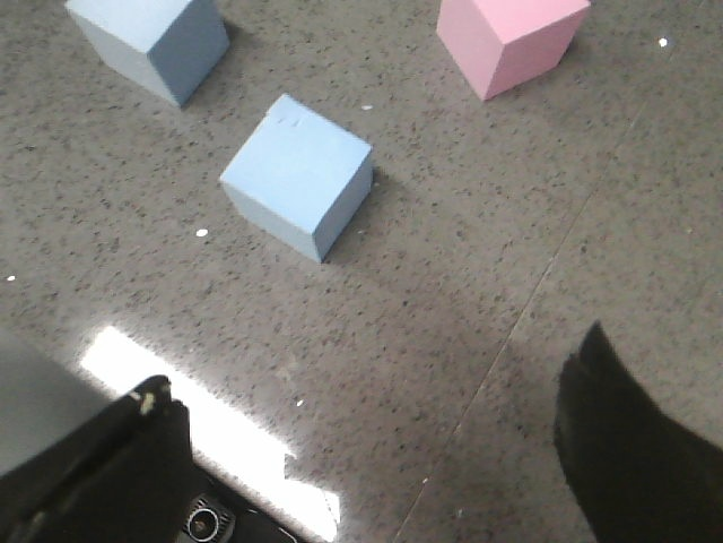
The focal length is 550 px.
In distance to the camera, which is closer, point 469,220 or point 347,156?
point 347,156

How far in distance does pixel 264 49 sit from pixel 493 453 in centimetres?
29.5

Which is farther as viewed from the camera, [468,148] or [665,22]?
[665,22]

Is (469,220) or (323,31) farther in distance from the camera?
(323,31)

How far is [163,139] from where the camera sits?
362mm

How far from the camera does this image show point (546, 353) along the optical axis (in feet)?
1.079

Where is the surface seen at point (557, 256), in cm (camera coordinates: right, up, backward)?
(12.3, 0.1, -34.5)

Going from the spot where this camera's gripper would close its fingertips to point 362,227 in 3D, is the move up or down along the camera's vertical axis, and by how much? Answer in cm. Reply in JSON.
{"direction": "up", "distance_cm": 5.1}

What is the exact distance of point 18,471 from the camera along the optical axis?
79 millimetres

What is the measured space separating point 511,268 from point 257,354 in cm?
16.2

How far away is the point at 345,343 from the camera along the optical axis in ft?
1.080

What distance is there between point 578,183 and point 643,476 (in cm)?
30.2

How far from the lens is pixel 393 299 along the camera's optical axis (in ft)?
1.104

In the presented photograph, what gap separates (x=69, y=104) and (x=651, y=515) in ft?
1.290

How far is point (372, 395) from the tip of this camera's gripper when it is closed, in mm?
210

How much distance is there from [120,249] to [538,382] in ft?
0.861

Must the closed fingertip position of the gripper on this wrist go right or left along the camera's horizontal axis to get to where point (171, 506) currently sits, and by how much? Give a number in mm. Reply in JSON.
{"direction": "left", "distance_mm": 39}

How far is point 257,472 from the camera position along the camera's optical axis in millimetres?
310

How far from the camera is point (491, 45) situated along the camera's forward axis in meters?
0.327

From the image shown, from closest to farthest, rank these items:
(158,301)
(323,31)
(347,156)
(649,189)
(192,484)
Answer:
(192,484) < (347,156) < (158,301) < (649,189) < (323,31)

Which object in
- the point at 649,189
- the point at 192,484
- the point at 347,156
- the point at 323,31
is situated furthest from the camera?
the point at 323,31

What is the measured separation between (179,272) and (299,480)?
0.141 metres

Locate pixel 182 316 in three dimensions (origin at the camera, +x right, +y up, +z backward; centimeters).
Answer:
(-10.4, -3.4, -33.2)

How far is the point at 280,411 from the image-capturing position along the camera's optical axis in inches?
12.55

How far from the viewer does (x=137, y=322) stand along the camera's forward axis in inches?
13.03

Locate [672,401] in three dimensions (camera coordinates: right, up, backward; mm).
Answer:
(181, -82, -322)

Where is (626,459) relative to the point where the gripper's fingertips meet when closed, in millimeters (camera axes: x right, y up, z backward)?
(39, 0, 28)
